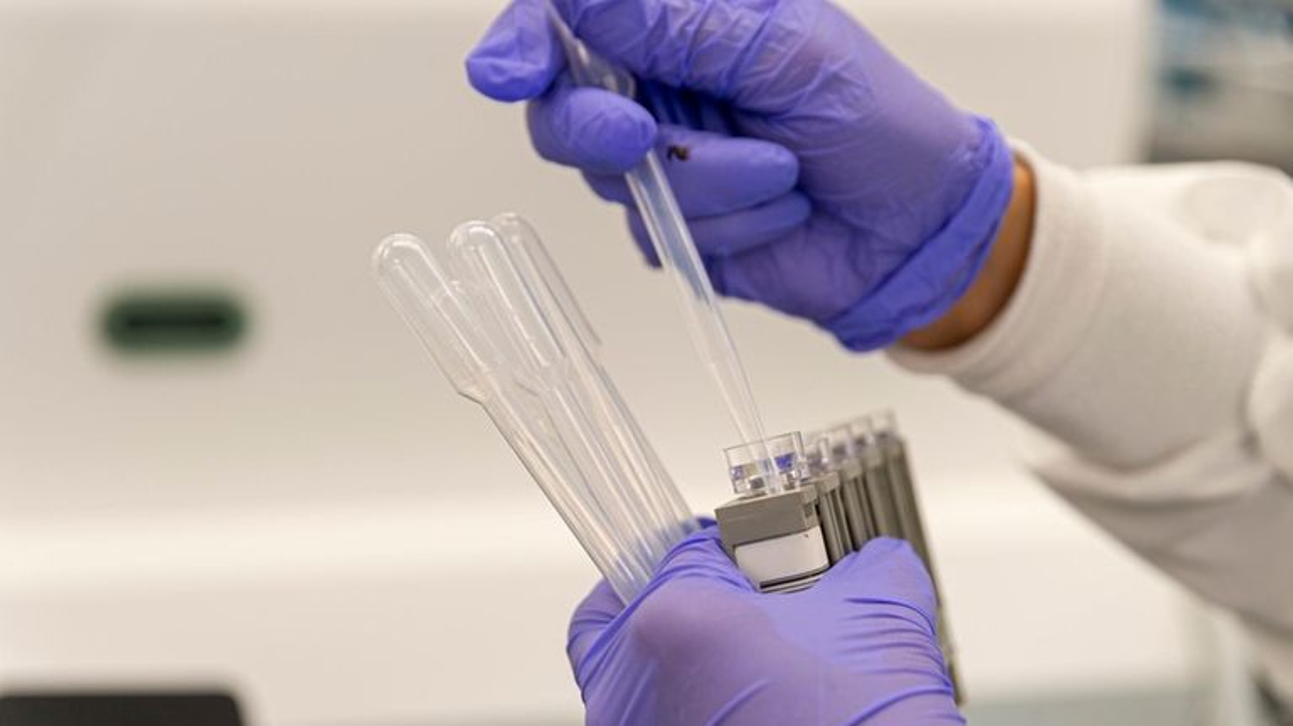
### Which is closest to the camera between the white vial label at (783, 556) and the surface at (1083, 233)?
white vial label at (783, 556)

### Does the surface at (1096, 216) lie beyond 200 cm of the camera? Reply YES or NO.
NO

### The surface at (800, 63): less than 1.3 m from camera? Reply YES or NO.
YES

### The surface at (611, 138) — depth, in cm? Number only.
55.3

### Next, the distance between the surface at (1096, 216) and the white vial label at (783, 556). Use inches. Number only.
8.4

